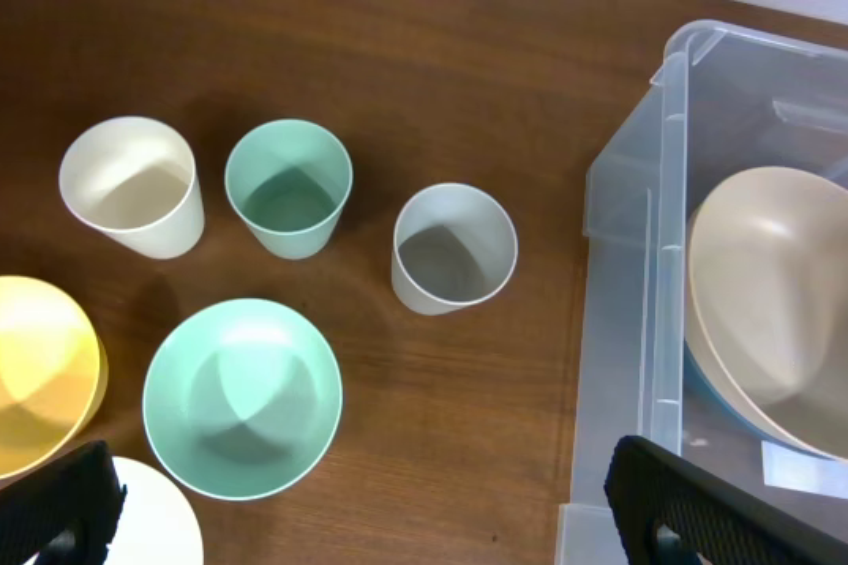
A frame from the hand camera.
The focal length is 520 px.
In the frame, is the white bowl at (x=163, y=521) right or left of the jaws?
Left.
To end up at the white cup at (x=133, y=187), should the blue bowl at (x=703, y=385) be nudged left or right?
Left.
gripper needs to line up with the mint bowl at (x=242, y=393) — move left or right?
Left.
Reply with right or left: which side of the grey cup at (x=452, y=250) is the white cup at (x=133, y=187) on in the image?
Left.
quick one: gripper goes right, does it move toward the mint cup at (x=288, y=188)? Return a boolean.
False
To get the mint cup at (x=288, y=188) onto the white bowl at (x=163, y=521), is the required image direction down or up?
Down.
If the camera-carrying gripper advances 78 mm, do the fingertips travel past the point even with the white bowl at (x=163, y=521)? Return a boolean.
False
